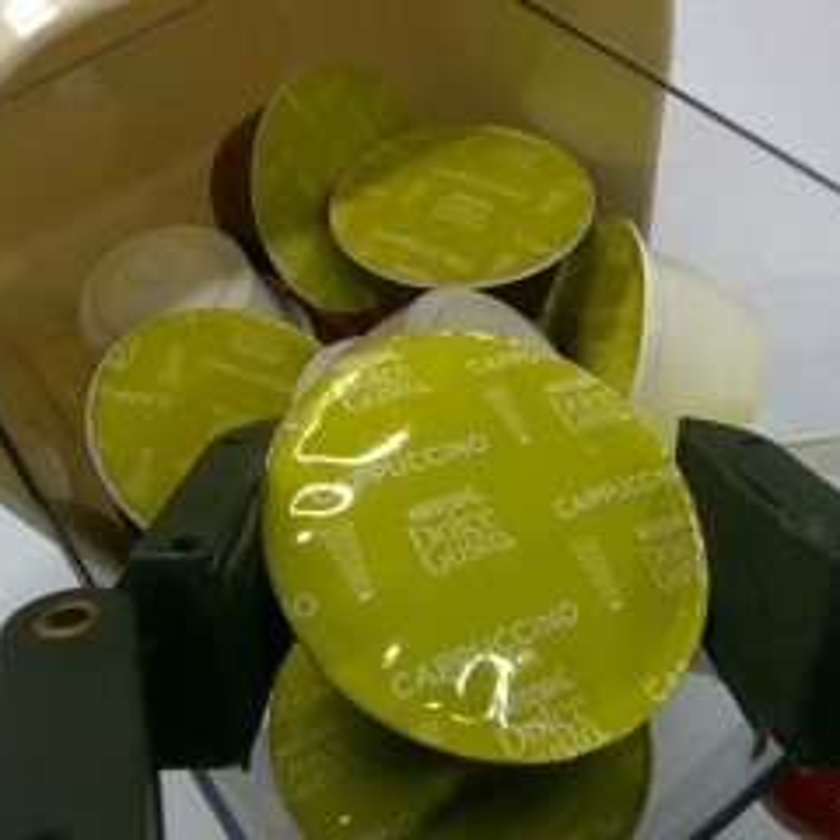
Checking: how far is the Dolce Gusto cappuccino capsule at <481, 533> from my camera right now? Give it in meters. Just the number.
0.082
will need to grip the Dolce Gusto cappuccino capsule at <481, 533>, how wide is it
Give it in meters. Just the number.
0.049
